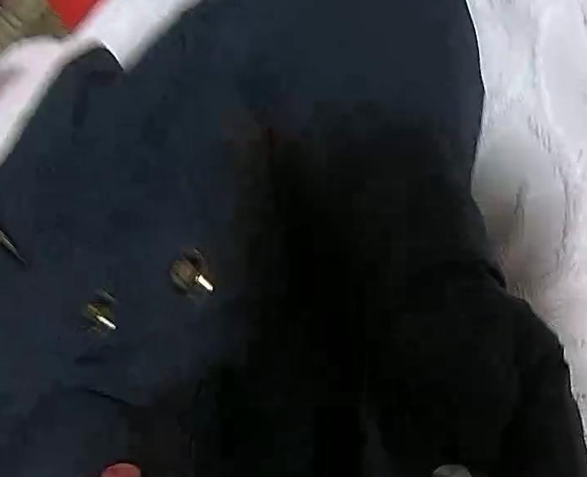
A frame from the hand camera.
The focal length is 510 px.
[request] If you measured straight from the jacket located at (274, 78) to the surface at (545, 176) with a ruler, what would you get? I need it in millimeters. Number only.
[reply] 90
[request] Please compute the straight-line distance between the surface at (249, 26) and the surface at (545, 54). I need it in millimeters. Number only.
[reply] 107
[request] Now find how far the surface at (576, 115) is from the surface at (531, 80). I need it in millimeters. Number only.
[reply] 20
[request] Quick one: depth of the jacket located at (274, 78)? I need it in millimeters. Number only.
[reply] 162
[request] Estimate depth: the surface at (576, 115). I need it in millimeters. Number only.
[reply] 128
[request] Can you estimate how far the surface at (436, 294) is from the surface at (544, 171)? I need it in millimeters. Number only.
[reply] 55
[request] I need to know: is the surface at (249, 26) nearer the camera than the surface at (531, 80) is?
[reply] No.
